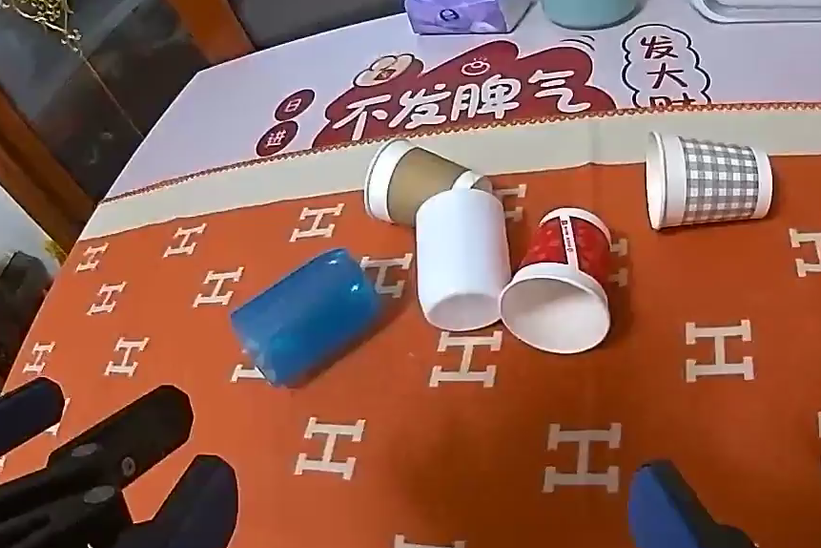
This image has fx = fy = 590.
Could you estimate how far the translucent blue cup at (x=319, y=309) is from the camera?
About 42.3 centimeters.
Along whichever side is longest, how long is the translucent blue cup at (x=319, y=309)?
About 10.6 centimeters.
With the gripper opened to 20 centimeters, will the translucent blue cup at (x=319, y=309) fit between the fingers? Yes or no?
Yes.
